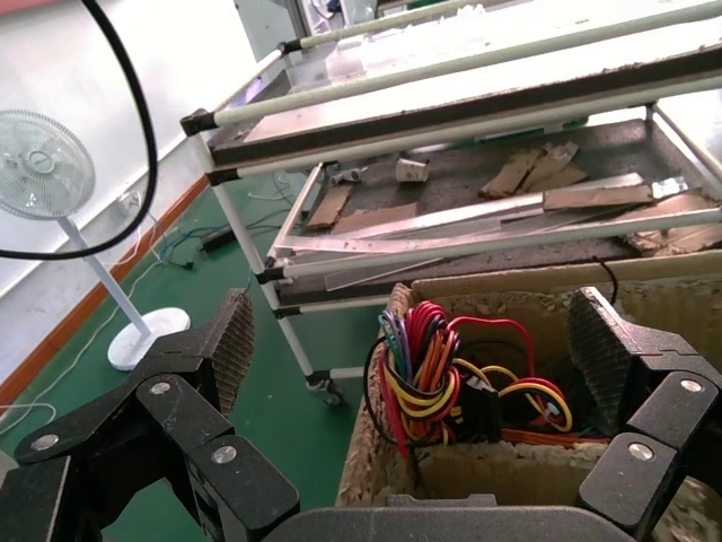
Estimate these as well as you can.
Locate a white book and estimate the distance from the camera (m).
I don't see the white book anywhere in the frame.
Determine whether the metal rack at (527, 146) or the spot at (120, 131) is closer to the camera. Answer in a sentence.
Measured from the camera, the closer of the metal rack at (527, 146) and the spot at (120, 131) is the metal rack at (527, 146).
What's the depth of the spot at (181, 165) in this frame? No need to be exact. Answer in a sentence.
From the lens, the spot at (181, 165) is about 3.2 metres away.
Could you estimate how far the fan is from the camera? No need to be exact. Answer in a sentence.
From the viewpoint of this photo, the fan is 1.5 metres away.
